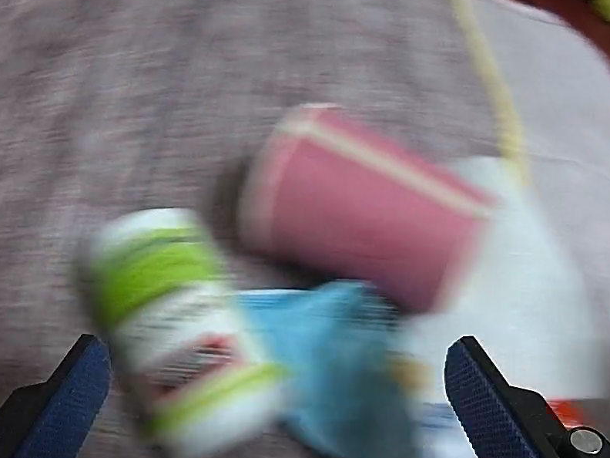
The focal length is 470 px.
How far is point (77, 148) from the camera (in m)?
0.239
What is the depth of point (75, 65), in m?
0.270
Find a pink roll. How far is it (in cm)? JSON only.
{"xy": [336, 199], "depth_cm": 17.5}
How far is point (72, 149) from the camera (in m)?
0.238
